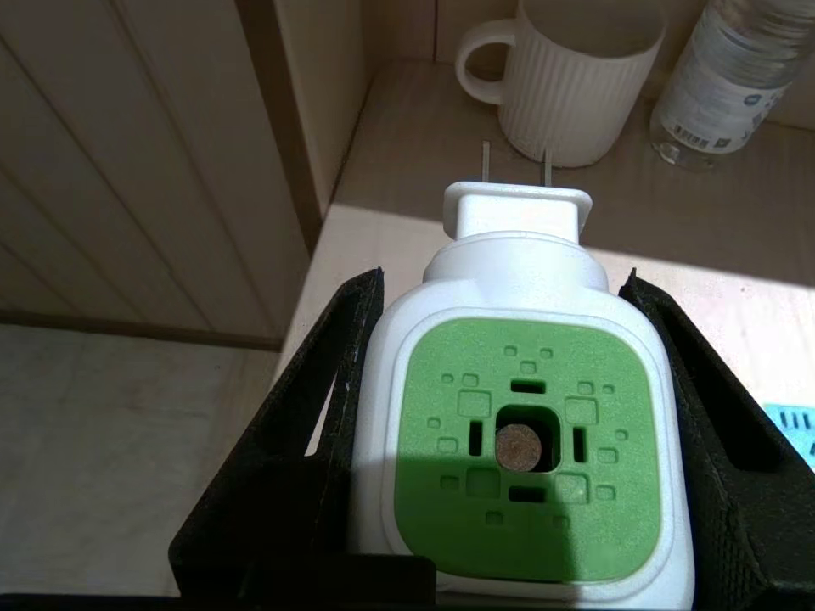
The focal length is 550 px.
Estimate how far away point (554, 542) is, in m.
0.078
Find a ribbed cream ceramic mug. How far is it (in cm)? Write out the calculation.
Location: (583, 43)
Endpoints: (460, 83), (643, 83)
Size in the image = 643 - 460 = 183 px
Physical size: about 11.7 cm
Depth = focal length * physical size / size in the image = 550 * 11.7 / 183 = 35.2 cm
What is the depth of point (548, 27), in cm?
33.4
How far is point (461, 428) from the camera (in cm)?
8.5
